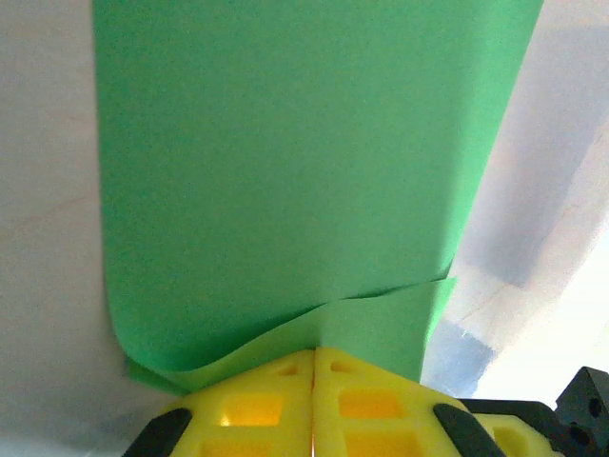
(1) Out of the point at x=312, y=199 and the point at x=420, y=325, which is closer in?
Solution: The point at x=312, y=199.
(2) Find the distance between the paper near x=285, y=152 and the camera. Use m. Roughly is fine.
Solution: 0.06m.
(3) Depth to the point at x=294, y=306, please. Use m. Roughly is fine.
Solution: 0.08m.
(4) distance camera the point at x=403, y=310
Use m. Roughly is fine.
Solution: 0.11m.
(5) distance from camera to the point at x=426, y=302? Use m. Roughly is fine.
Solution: 0.11m.
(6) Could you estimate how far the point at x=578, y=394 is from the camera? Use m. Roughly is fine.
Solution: 0.14m.
